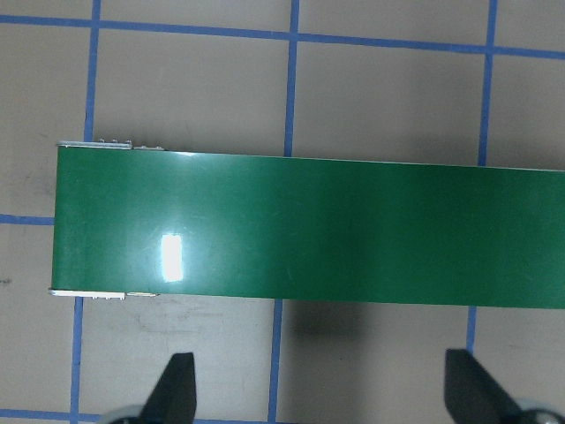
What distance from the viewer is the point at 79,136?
0.494 metres

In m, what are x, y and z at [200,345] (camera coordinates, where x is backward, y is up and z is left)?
(-0.499, -0.166, 0.106)

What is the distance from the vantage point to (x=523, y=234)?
0.439m

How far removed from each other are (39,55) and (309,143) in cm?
34.5

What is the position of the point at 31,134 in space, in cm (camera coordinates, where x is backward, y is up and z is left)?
(-49.2, 9.1, 31.0)

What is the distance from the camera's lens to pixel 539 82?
0.510 m

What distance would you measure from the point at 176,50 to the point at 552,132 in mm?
478

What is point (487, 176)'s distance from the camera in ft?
1.435

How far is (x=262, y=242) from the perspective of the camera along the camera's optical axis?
43.0 cm

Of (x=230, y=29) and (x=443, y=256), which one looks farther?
(x=230, y=29)

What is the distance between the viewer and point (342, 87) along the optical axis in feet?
1.651

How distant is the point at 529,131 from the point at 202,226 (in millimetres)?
417

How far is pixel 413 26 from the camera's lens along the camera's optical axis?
1.658ft

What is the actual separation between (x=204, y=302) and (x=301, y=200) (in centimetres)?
18.2

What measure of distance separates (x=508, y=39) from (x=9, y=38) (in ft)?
2.018

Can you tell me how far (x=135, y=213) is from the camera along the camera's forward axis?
42.7 cm

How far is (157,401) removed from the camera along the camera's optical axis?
11.3 centimetres

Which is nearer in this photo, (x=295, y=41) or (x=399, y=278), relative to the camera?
(x=399, y=278)

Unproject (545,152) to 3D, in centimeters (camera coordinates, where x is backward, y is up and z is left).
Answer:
(-51.1, 7.2, -32.3)

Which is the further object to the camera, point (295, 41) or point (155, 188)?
point (295, 41)

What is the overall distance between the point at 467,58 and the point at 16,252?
0.602m
